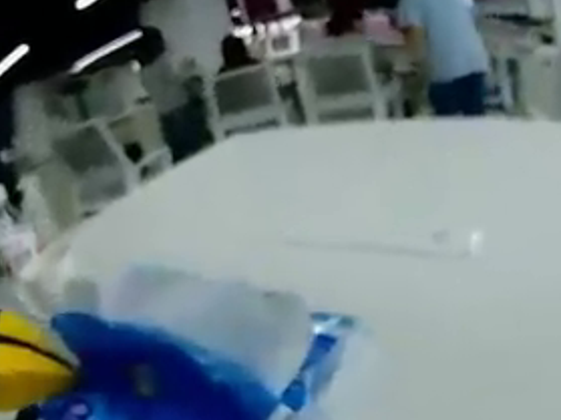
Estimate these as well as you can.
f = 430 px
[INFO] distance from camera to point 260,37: 352.5 cm
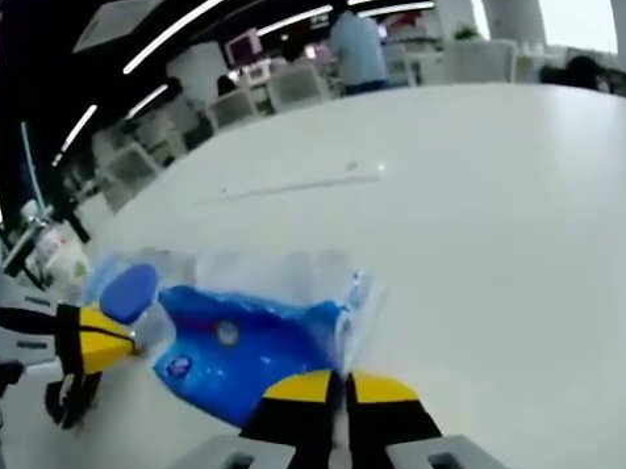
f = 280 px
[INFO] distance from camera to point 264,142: 59.5 cm
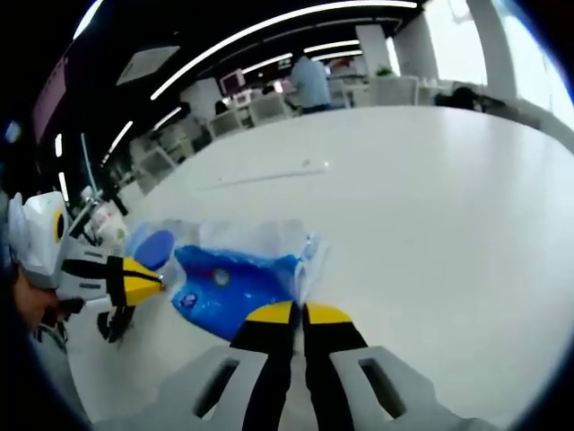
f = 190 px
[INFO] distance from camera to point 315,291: 14.2 cm
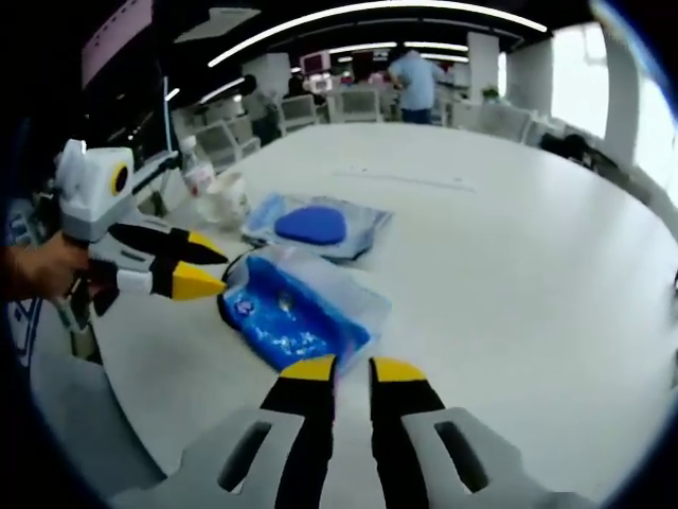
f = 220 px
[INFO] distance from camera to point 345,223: 30.1 cm
